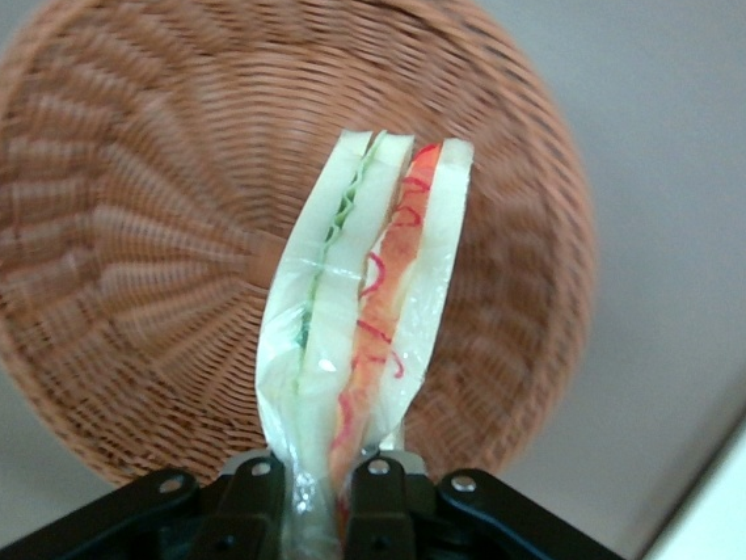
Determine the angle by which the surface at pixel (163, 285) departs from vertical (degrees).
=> 88
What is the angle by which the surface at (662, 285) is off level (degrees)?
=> 0
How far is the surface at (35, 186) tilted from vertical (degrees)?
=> 33
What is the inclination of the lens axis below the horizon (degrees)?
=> 73
